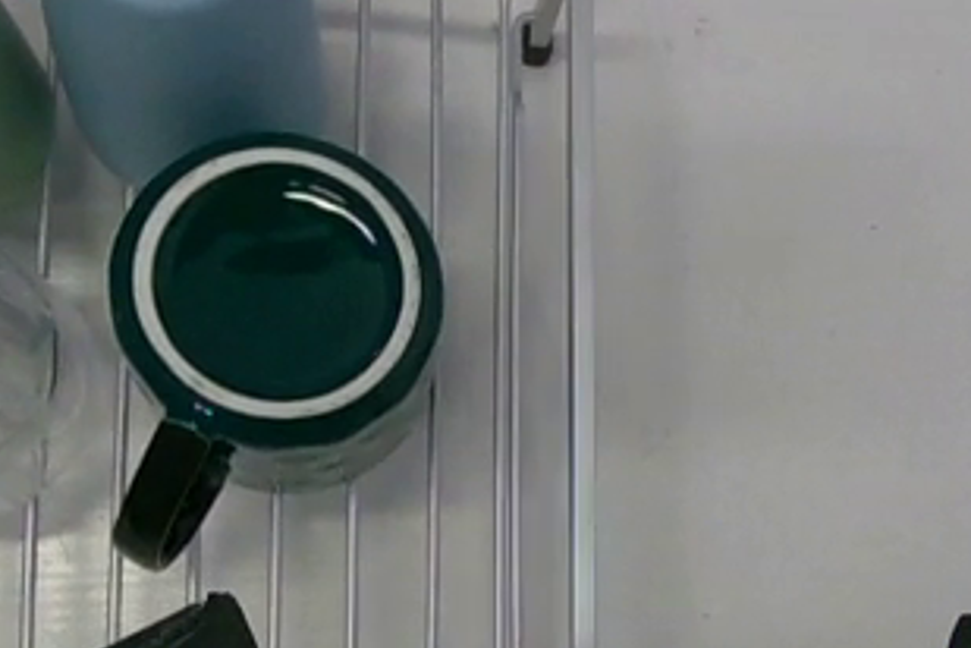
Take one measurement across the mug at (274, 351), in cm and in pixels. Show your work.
Physical size ≈ 7.4 cm
Edges: (124, 353), (432, 349)
Size in pixels = √((432 − 124)² + (353 − 349)²) = 308 px
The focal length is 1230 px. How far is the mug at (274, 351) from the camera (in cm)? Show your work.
Depth = focal length × physical size / size in pixels = 1230 × 7.4 / 308 = 29.6 cm
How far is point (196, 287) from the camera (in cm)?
30.2
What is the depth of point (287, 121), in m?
0.345
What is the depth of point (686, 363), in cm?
47.3
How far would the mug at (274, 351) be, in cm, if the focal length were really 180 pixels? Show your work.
Depth = focal length × physical size / size in pixels = 180 × 7.4 / 308 = 4.3 cm
